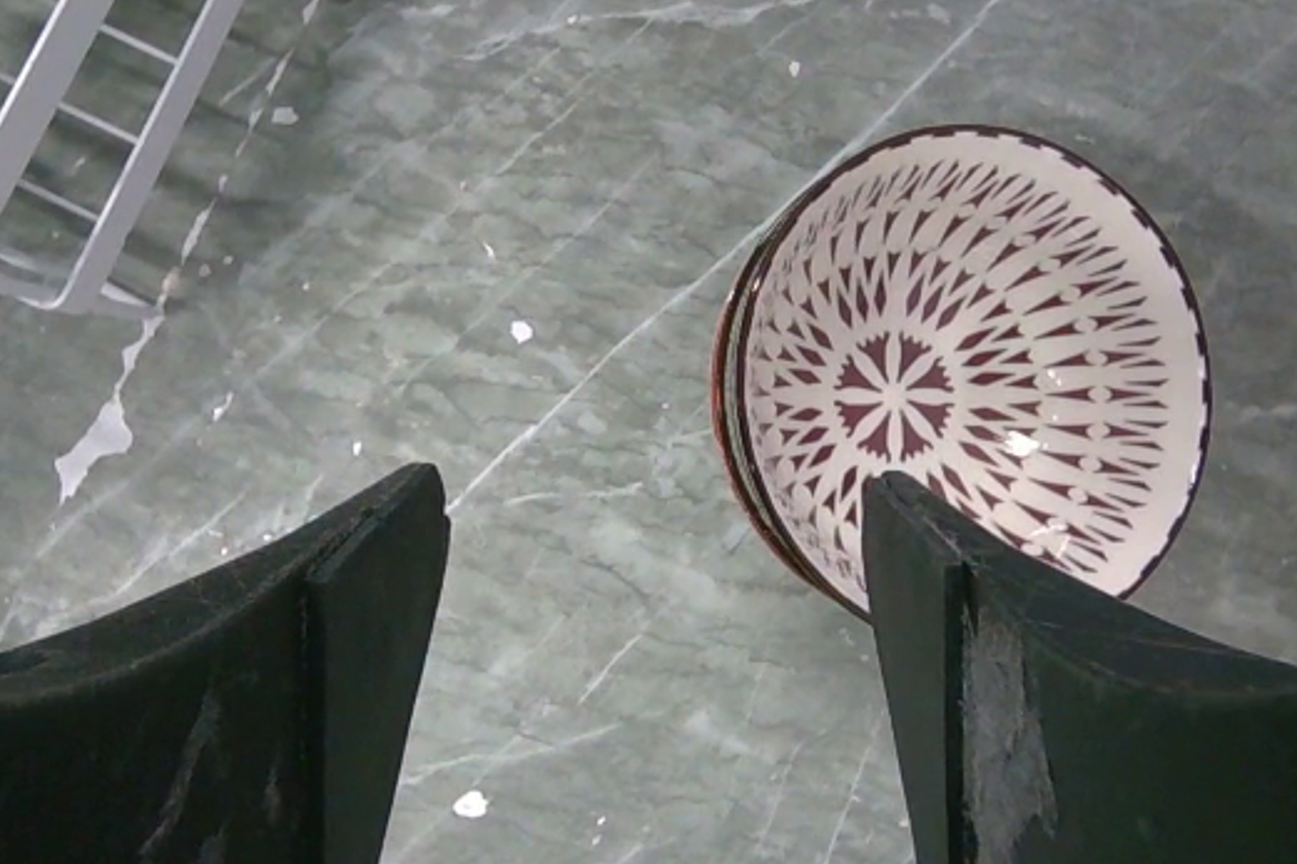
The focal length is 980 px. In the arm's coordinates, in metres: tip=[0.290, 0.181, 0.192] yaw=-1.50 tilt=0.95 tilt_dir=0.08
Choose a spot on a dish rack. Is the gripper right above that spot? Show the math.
Dish rack: pixel (1, 190)
Going straight down, the gripper lands at: (690, 457)
Error right in the picture ≈ -0.169 m
Error up in the picture ≈ 0.066 m
Picture right, in the arm's axes = (cos(yaw), sin(yaw)) = (cos(-1.50), sin(-1.50)) = (0.071, -0.997)
Picture up, in the arm's axes = (-sin(yaw), cos(yaw)) = (0.997, 0.071)
Move = error right · picture right + error up · picture up = -0.169 · (0.071, -0.997) + 0.066 · (0.997, 0.071) = (0.054, 0.173) m
Goal = tip + move = (0.290, 0.181) + (0.054, 0.173) = (0.344, 0.354) m
Length of the move = √(0.054² + 0.173²) = 0.181 m
Lined up (within 0.02 m)? 0.181 ≥ 0.02, so no
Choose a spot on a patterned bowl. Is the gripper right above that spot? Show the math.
Patterned bowl: pixel (962, 314)
Going straight down, the gripper lands at: (690, 457)
Error right in the picture ≈ 0.072 m
Error up in the picture ≈ 0.039 m
Picture right, in the arm's axes = (cos(yaw), sin(yaw)) = (cos(-1.50), sin(-1.50)) = (0.071, -0.997)
Picture up, in the arm's axes = (-sin(yaw), cos(yaw)) = (0.997, 0.071)
Move = error right · picture right + error up · picture up = 0.072 · (0.071, -0.997) + 0.039 · (0.997, 0.071) = (0.044, -0.069) m
Goal = tip + move = (0.290, 0.181) + (0.044, -0.069) = (0.334, 0.112) m
Length of the move = √(0.044² + (-0.069)²) = 0.082 m
Lined up (within 0.02 m)? 0.082 ≥ 0.02, so no
